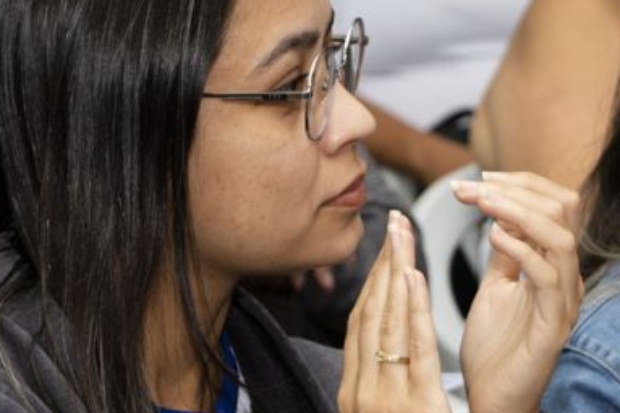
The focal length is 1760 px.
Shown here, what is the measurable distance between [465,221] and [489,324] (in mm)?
1084

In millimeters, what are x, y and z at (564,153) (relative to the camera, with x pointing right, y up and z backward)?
(313, 66, -2165)

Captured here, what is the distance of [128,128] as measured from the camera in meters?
1.28

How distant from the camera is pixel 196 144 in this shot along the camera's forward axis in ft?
4.34

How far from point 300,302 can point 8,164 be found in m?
1.09

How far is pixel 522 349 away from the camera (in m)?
1.30

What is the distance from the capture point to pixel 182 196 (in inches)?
51.8

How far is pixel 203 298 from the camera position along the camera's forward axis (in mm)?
1399

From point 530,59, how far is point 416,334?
1087mm

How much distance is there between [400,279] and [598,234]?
0.50 metres

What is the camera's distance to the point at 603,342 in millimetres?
1544

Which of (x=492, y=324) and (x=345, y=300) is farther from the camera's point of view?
(x=345, y=300)

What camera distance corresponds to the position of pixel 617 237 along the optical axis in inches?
67.8

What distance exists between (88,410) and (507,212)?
34cm

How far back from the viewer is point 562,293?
1309 mm

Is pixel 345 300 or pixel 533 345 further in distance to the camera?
pixel 345 300

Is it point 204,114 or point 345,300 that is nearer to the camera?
point 204,114

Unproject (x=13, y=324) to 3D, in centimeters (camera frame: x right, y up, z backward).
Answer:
(-21, -8, -125)

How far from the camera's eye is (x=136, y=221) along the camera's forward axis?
1.29m

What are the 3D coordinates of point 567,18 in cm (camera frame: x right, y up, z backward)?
(34, 25, -230)

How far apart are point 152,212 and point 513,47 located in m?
1.15
